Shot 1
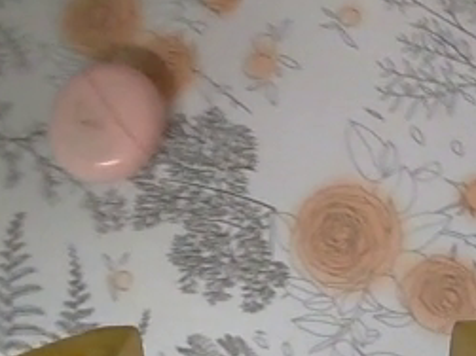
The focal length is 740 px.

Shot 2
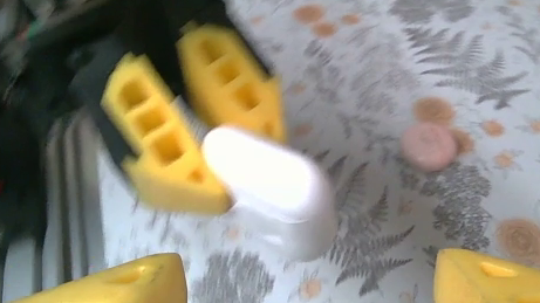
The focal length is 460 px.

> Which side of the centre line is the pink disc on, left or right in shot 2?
Right.
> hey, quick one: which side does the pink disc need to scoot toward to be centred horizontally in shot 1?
Right.
